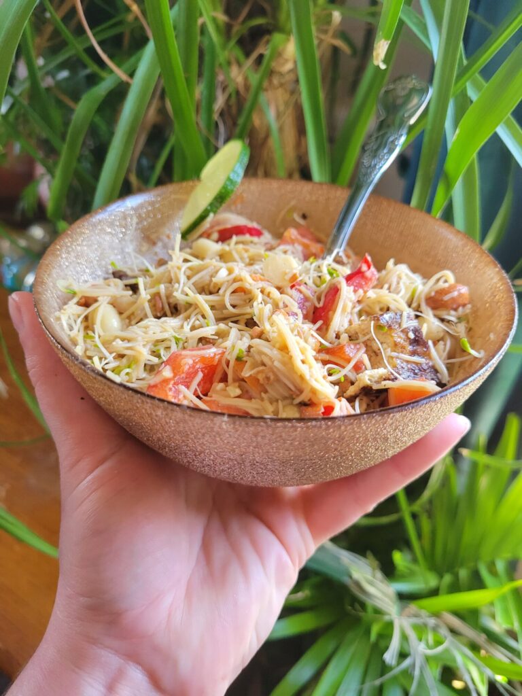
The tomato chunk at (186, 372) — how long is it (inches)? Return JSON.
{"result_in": 1.0}

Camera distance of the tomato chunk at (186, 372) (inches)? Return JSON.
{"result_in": 9.8}

